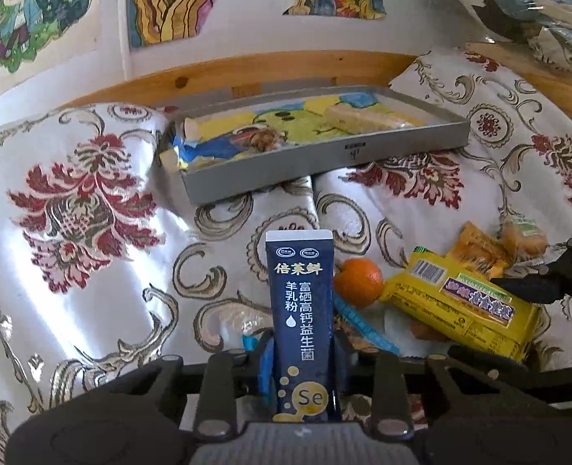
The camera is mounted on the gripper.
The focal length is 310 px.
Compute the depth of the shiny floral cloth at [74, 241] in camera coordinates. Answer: Around 212 millimeters.
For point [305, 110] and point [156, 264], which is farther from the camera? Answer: Point [305, 110].
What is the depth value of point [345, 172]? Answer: Around 307 millimeters.
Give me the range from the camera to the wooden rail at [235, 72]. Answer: Around 464 millimeters.
